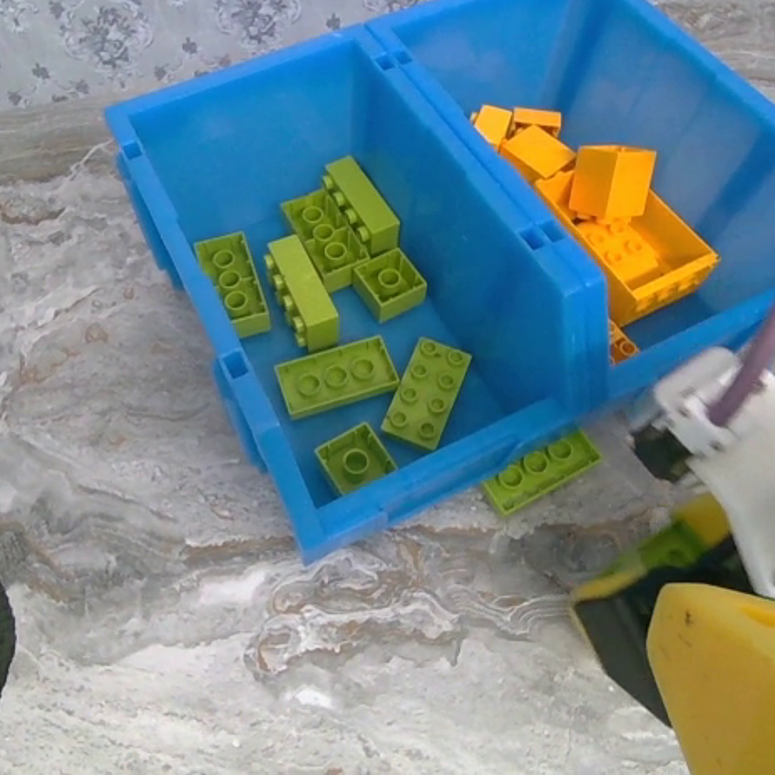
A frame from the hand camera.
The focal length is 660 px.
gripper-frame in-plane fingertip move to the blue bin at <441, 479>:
0.055 m right, 0.103 m down
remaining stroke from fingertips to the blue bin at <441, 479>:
0.184 m
